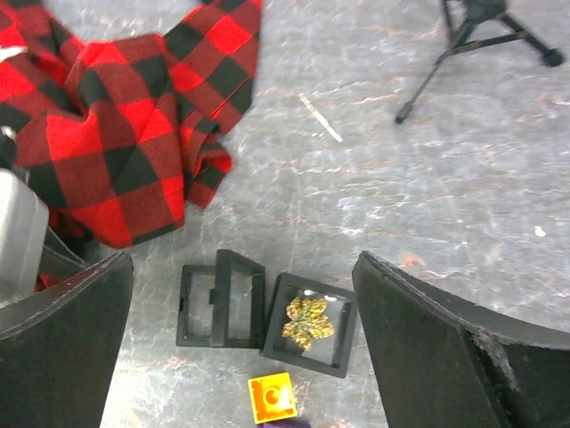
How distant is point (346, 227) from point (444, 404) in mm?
285

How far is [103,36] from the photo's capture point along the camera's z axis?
42.7 cm

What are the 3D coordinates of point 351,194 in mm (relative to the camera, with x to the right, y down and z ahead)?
(63, -18, 380)

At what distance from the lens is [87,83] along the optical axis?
0.294 metres

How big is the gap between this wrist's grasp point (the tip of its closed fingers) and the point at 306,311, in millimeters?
193

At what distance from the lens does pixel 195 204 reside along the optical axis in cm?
36.6

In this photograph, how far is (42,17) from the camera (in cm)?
40.4

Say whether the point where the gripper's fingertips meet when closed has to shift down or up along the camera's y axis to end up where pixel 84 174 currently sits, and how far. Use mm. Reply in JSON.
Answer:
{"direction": "up", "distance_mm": 47}

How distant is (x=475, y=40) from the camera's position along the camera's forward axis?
446 millimetres

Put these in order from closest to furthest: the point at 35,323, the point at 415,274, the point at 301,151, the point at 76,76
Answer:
1. the point at 35,323
2. the point at 76,76
3. the point at 415,274
4. the point at 301,151

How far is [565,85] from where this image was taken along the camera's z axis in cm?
43.4

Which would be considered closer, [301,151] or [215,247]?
[215,247]

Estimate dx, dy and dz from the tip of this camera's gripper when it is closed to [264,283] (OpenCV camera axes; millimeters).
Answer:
(-1, 43, 185)

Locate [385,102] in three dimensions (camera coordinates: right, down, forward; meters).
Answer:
(0.104, -0.116, 0.416)

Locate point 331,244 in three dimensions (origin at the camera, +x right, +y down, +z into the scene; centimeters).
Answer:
(4.2, 2.8, 36.2)

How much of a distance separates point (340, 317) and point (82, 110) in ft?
0.921

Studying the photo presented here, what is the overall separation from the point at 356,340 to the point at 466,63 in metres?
0.319

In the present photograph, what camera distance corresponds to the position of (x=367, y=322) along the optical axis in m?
0.137

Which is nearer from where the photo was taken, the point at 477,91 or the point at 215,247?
the point at 215,247

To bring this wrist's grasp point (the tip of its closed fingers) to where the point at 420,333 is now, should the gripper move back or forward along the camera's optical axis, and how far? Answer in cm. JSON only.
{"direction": "back", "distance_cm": 5.2}

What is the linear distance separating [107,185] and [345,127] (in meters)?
0.240

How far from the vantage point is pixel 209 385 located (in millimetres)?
316

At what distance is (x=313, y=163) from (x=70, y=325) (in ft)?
1.040

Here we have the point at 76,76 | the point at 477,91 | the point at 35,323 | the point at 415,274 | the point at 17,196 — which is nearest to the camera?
the point at 35,323

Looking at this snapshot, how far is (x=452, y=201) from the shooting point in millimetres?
384

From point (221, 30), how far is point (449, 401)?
1.378 ft

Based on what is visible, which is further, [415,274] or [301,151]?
[301,151]
